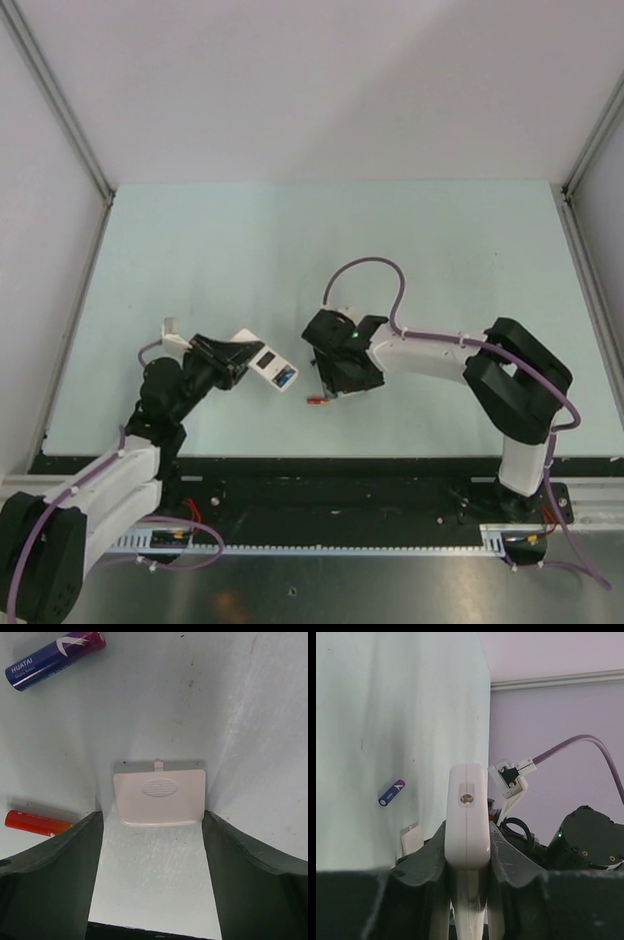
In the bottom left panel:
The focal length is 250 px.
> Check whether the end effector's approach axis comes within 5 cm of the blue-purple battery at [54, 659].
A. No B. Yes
A
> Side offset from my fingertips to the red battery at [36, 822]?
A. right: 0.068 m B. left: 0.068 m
B
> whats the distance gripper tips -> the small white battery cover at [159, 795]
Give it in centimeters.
1.3 cm
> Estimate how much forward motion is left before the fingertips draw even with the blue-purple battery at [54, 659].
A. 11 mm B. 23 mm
B
